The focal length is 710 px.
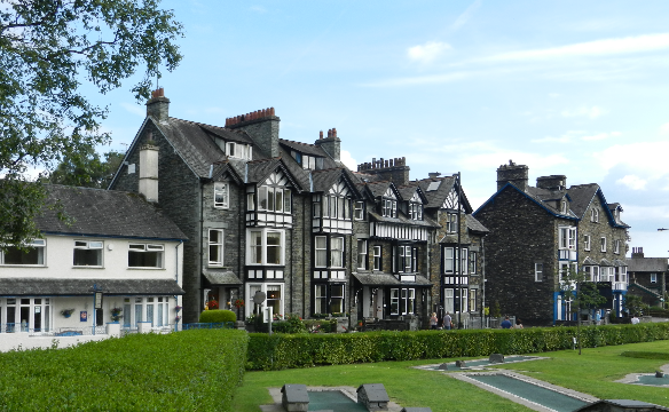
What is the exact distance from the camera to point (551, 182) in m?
66.6

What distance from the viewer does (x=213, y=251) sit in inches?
1584

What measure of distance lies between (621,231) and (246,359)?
186 ft

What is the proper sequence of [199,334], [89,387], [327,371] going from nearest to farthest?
[89,387], [199,334], [327,371]

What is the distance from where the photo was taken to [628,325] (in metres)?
44.1

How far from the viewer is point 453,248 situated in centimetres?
5412

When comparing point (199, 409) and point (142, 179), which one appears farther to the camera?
point (142, 179)

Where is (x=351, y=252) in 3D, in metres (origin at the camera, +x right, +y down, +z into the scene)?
(1.09, 3.04, 46.66)

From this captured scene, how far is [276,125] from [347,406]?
100 feet

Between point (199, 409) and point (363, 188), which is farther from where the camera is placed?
point (363, 188)

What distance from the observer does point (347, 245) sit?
46.4m

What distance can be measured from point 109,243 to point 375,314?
20098 millimetres

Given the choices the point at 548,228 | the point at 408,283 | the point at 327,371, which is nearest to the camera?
the point at 327,371

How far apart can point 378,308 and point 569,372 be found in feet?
74.3

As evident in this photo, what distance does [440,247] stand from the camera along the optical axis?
5374 centimetres

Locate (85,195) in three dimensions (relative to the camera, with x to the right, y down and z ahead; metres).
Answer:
(-12.91, -0.56, 37.19)

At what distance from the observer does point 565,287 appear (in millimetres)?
47720

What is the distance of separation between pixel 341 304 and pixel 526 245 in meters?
22.8

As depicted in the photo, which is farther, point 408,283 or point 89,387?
point 408,283

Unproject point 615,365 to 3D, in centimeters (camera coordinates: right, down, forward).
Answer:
(1187, 675, 2979)

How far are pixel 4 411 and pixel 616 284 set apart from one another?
71132 mm

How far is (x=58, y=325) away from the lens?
33.6 m

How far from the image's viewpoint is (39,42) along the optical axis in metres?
18.6
